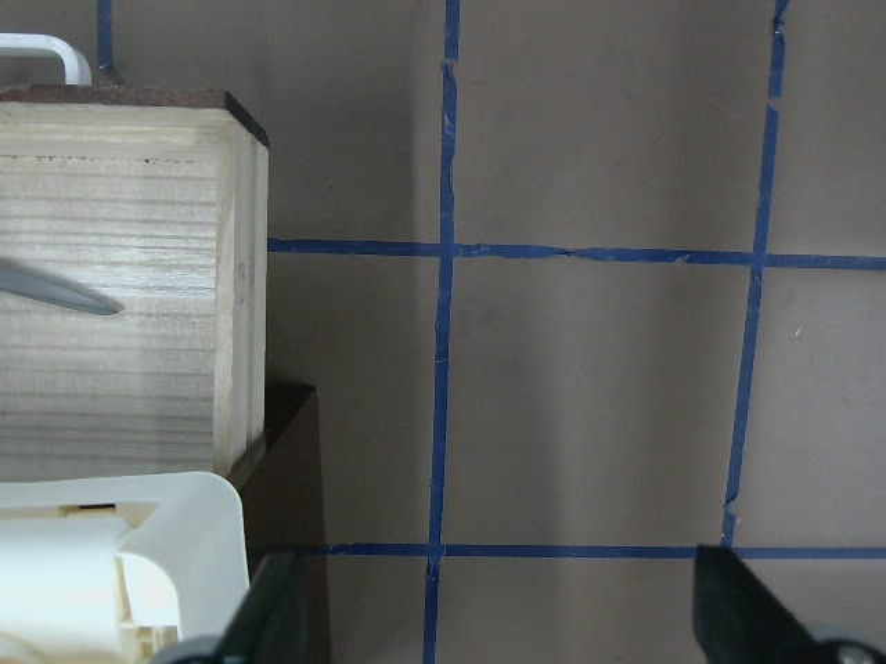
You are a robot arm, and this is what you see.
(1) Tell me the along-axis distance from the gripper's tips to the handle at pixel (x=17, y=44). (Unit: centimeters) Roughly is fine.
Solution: Looks like 18 cm.
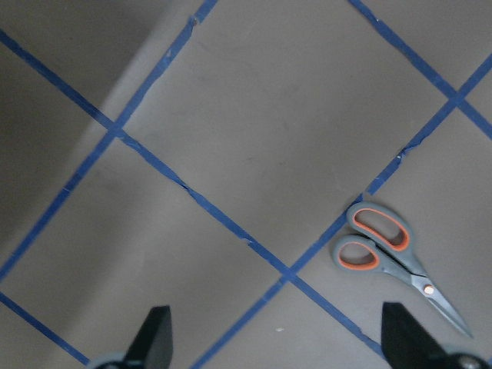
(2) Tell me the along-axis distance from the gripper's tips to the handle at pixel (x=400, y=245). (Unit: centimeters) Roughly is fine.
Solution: Looks like 21 cm.
